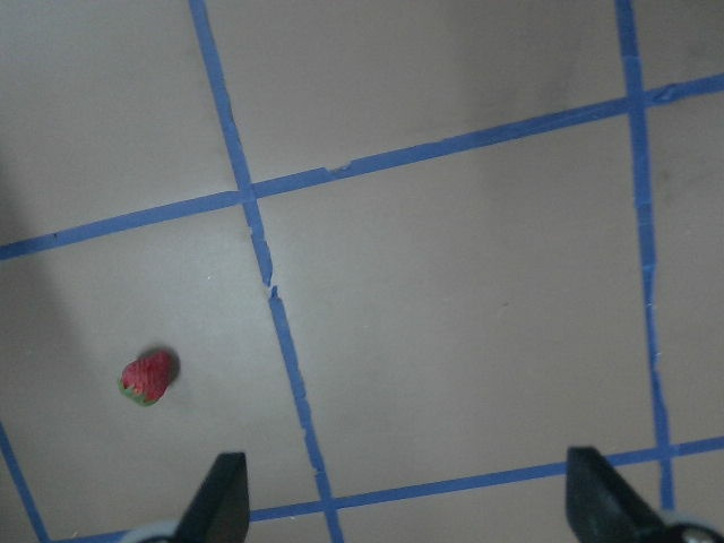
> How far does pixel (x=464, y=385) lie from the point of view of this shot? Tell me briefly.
The photo places pixel (x=464, y=385) at a depth of 14.2 in.
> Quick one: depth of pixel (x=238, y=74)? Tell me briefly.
The distance from the camera to pixel (x=238, y=74) is 12.6 in.
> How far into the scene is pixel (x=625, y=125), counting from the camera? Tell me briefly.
Pixel (x=625, y=125) is at a depth of 12.3 in.
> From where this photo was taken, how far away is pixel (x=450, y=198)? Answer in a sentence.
Seen from the camera, pixel (x=450, y=198) lies at a depth of 13.0 in.
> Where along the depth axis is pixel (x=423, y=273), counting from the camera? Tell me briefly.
The depth of pixel (x=423, y=273) is 13.5 in.
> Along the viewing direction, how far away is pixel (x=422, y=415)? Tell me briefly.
Pixel (x=422, y=415) has a depth from the camera of 14.5 in.
